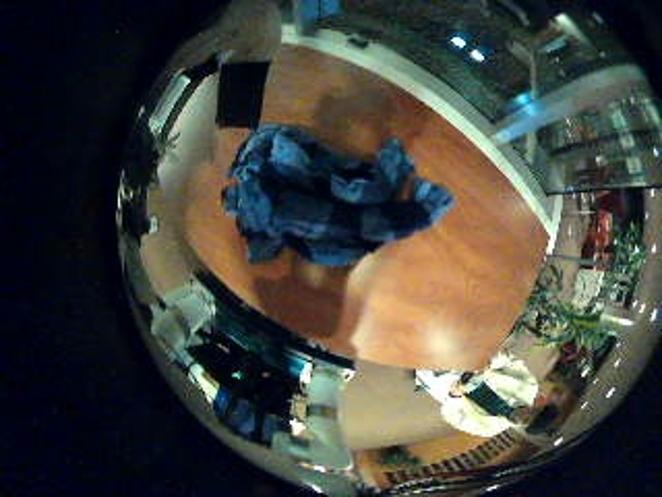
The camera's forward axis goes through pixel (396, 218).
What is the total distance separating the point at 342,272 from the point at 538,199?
1.24 m

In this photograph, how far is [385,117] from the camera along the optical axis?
303 mm

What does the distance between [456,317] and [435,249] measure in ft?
0.68

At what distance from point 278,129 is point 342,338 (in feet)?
1.54

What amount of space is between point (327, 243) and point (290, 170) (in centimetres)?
12.4

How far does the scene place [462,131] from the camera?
65.7 cm

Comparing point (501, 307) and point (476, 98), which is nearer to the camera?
point (501, 307)

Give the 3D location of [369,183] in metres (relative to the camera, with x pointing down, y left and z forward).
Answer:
(-0.051, 0.041, 0.219)

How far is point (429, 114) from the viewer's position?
0.33 metres

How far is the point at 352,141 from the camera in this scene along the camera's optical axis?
0.938 feet

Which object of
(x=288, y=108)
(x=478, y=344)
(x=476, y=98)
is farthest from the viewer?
(x=476, y=98)

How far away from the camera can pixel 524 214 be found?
1.373 ft

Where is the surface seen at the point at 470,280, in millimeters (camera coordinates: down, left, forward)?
(158, -188, 359)

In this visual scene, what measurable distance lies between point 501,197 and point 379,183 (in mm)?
359

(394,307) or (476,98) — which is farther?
(476,98)

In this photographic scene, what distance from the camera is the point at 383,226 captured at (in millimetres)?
249

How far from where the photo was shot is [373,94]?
0.29 meters

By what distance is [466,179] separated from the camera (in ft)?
1.16

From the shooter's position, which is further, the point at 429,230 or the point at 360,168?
the point at 429,230

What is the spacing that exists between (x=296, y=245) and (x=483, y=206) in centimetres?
41.5

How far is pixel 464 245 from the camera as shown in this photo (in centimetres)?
35.2

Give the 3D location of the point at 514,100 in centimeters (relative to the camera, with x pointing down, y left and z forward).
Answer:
(-68.9, -68.0, 61.4)

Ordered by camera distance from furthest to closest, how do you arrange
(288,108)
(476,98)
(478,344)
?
(476,98) > (478,344) > (288,108)
